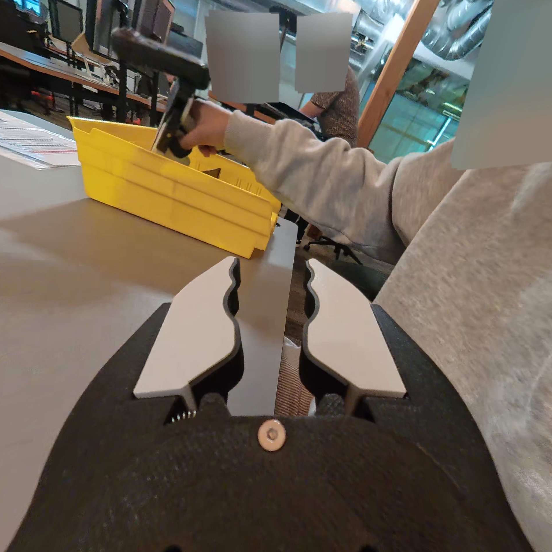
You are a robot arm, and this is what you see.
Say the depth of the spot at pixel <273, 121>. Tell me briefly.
It's about 148.6 centimetres away.
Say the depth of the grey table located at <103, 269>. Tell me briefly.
It's about 24.9 centimetres away.
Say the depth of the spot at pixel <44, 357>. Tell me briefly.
It's about 16.0 centimetres away.
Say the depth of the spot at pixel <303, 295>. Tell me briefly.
It's about 176.0 centimetres away.
